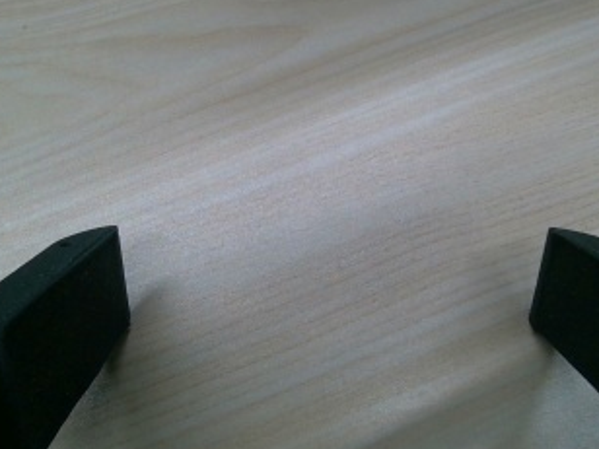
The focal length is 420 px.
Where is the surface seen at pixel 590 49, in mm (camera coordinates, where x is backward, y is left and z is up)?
(-182, -125, 75)

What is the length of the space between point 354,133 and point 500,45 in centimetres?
8.1

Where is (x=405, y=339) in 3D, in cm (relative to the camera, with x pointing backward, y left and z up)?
(-12.7, -3.2, -3.4)

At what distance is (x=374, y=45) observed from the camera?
180 millimetres

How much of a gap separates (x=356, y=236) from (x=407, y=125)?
0.052 m

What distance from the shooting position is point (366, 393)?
12.0 centimetres

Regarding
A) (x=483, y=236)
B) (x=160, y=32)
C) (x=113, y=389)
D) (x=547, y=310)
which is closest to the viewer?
(x=547, y=310)

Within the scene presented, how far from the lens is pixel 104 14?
7.24 inches

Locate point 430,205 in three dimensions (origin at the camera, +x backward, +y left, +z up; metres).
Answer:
(-0.147, -0.045, 0.007)

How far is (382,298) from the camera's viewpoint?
0.132 metres

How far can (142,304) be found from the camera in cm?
12.9

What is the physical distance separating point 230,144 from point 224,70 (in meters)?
0.037

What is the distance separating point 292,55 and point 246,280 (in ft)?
0.328

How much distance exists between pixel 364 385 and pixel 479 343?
0.037 metres

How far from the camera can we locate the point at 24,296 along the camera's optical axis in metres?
0.065

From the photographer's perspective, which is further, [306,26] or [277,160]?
[306,26]

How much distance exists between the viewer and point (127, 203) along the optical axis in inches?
5.68

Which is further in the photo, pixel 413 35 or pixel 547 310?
pixel 413 35

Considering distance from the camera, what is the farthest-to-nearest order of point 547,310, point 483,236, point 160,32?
point 160,32, point 483,236, point 547,310

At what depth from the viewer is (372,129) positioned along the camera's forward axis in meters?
0.161

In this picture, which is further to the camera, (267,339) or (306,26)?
(306,26)

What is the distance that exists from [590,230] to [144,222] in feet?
0.495

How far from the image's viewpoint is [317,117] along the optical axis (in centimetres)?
16.3
